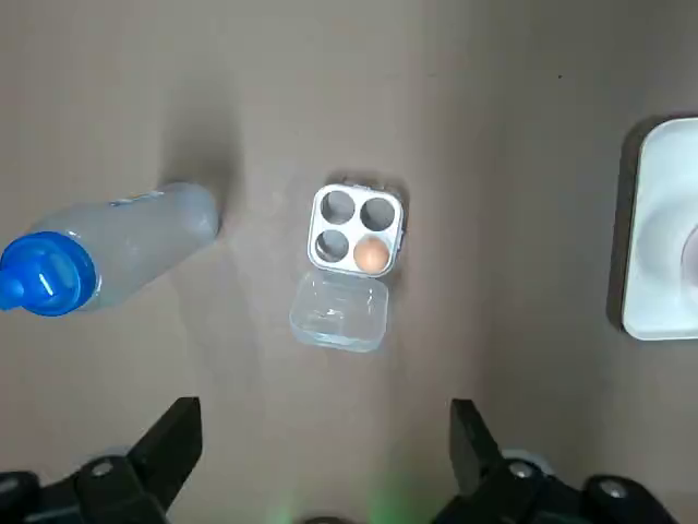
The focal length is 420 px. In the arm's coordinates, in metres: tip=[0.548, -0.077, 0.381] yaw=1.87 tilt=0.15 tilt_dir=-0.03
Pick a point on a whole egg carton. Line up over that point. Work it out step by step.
Whole egg carton: at (358, 226)
Spot straight below the gripper: (363, 231)
Offset right in the image ≈ -0.006 m
Offset up in the image ≈ 0.006 m
Image right, in the arm's axes = (cos(yaw), sin(yaw)) = (cos(1.87), sin(1.87)) = (-0.295, 0.956)
Image up, in the arm's axes = (-sin(yaw), cos(yaw)) = (-0.956, -0.295)
Move = offset right · image right + offset up · image up = -0.006 · (-0.295, 0.956) + 0.006 · (-0.956, -0.295) = (-0.004, -0.008) m
Goal = tip + move = (0.548, -0.077) + (-0.004, -0.008) = (0.544, -0.085) m
Length of the move = √((-0.004)² + (-0.008)²) = 0.009 m
Lined up to begin with (within 0.02 m)? 0.009 < 0.02, so yes
